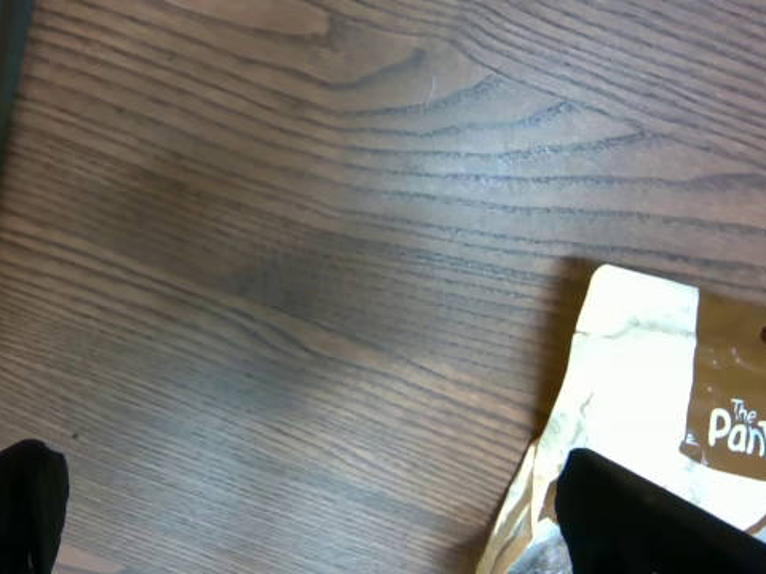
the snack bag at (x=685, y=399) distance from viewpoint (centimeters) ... 21.0
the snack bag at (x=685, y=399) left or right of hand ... right
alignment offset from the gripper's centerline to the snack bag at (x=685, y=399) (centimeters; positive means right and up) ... 15.5, -6.1
